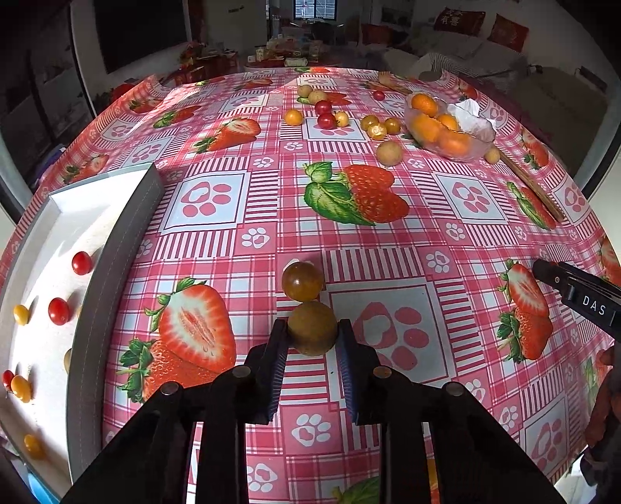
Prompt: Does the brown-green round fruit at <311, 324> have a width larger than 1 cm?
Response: Yes

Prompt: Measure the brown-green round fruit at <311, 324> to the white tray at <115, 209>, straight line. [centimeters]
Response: 22.7

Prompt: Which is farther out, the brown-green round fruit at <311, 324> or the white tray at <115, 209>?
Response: white tray

